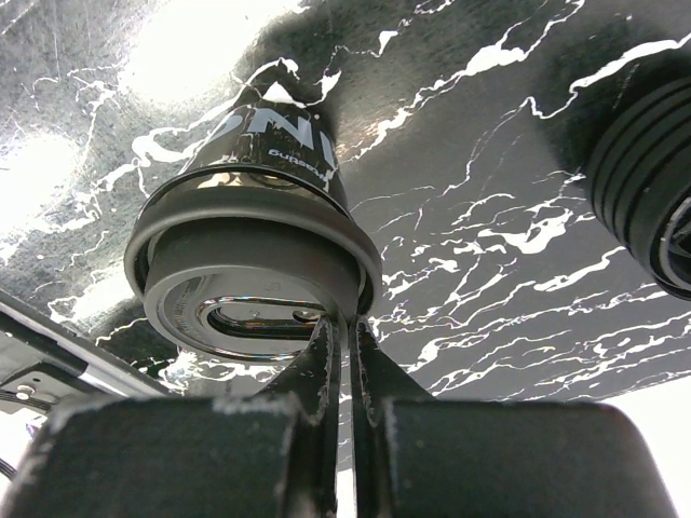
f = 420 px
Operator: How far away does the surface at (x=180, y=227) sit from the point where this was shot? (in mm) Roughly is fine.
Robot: 130
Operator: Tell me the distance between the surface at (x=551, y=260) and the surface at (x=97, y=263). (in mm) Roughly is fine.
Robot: 316
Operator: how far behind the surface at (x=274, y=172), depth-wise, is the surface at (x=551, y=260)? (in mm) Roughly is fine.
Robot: 154
